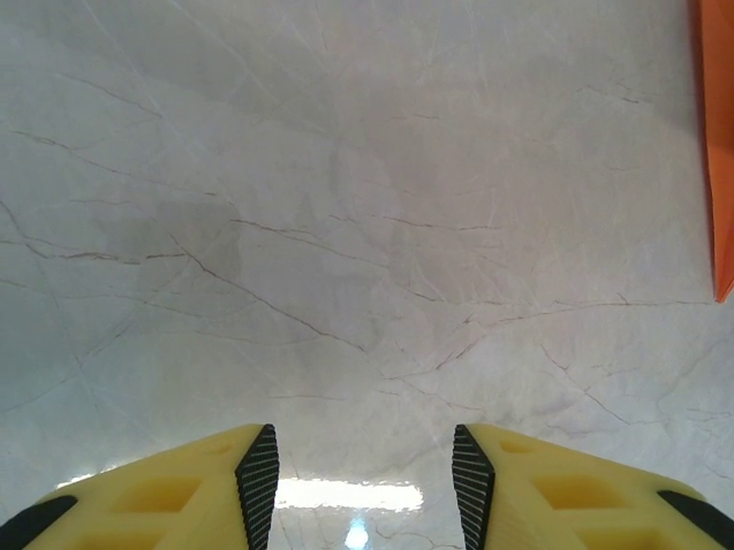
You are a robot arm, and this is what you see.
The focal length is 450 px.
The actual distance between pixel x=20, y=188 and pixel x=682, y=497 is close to 14 centimetres.
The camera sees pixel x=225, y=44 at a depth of 12 centimetres.
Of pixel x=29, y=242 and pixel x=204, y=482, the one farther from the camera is pixel x=29, y=242.
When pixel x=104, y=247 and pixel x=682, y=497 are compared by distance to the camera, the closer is pixel x=682, y=497.
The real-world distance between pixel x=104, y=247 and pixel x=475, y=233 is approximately 11 centimetres.
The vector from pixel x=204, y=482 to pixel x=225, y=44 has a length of 11 centimetres.
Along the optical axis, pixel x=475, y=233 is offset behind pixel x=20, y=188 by 5 centimetres.
